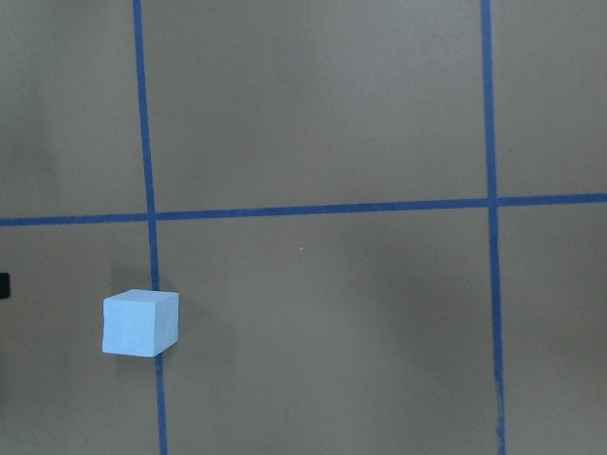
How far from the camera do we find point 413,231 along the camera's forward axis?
49.1cm

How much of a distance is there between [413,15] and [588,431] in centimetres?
49.7

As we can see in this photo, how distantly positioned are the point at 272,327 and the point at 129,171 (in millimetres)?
255

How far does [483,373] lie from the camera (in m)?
0.488

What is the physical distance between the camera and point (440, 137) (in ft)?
1.588

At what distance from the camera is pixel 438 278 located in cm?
49.0

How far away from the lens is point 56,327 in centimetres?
54.7

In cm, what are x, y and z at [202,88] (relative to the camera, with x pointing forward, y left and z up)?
(51.4, 11.9, 16.1)

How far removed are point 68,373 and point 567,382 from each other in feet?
1.929

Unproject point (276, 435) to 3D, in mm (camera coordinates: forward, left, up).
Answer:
(518, 32, -249)

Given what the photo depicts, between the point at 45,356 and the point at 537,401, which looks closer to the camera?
the point at 537,401

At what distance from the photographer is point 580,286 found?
473 millimetres

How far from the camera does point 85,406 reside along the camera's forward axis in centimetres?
54.5

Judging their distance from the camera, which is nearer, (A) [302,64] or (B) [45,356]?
(A) [302,64]

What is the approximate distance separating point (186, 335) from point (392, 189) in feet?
0.980

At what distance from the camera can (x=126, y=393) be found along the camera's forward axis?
539mm

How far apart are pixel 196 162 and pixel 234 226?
8.8 cm

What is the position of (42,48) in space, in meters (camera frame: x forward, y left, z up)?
(0.536, 0.322, 0.218)

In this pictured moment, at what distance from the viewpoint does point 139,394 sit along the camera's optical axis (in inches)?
21.13

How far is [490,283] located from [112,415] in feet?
1.574

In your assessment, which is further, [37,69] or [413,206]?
[37,69]
